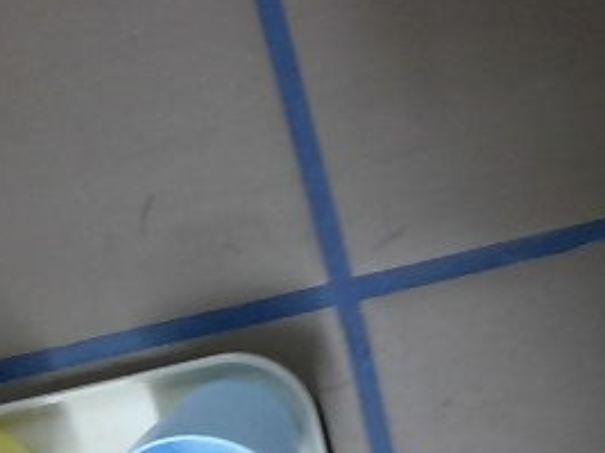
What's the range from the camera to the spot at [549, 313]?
45.5 centimeters or so.
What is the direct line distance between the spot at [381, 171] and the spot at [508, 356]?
The distance is about 10.1 centimeters.
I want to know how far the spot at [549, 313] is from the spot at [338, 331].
9.4 centimeters or so.
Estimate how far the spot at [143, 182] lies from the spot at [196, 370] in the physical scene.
I'd say 8.6 centimeters.
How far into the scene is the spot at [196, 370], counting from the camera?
That's 47.1 centimeters.
